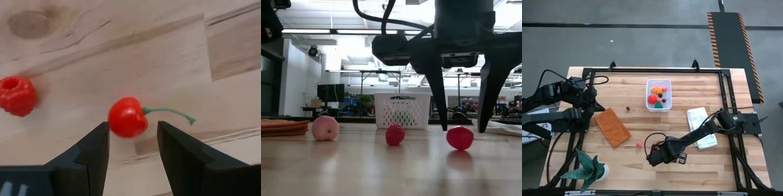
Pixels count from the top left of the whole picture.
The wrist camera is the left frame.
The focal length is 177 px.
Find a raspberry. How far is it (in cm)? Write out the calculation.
Location: (14, 95)
Opposite edges: (5, 110), (28, 78)
Size in the image = sqrt((28 - 5)^2 + (110 - 78)^2) = 39 px
True size: about 2.3 cm
Depth = focal length * true size / size in the image = 177 * 2.3 / 39 = 10.4 cm
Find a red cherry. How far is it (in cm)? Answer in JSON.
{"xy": [127, 117], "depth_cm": 11.4}
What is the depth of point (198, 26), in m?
0.107
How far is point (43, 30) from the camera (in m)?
0.108
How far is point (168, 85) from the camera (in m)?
0.119
